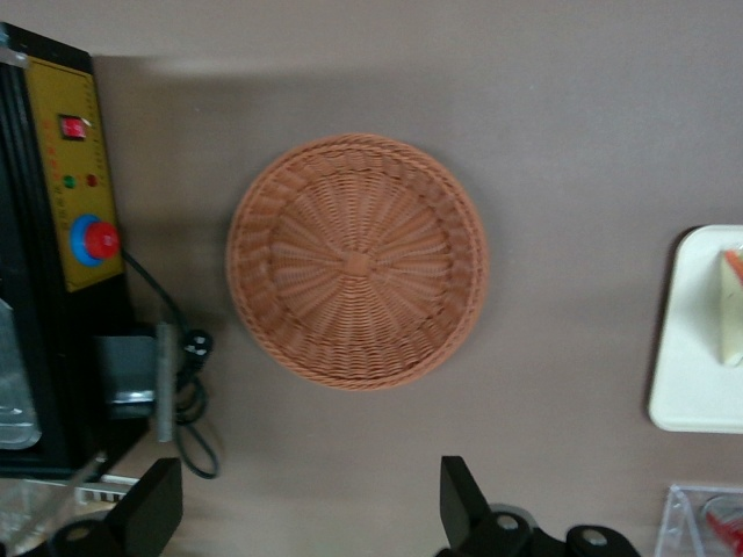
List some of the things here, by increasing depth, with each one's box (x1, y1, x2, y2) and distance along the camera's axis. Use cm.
1. red object: [60, 116, 86, 139], 46.4 cm
2. red object: [84, 222, 120, 260], 49.2 cm
3. round wicker basket: [226, 135, 488, 390], 53.7 cm
4. white plate: [649, 225, 743, 433], 56.3 cm
5. clear plastic container: [655, 485, 743, 557], 61.6 cm

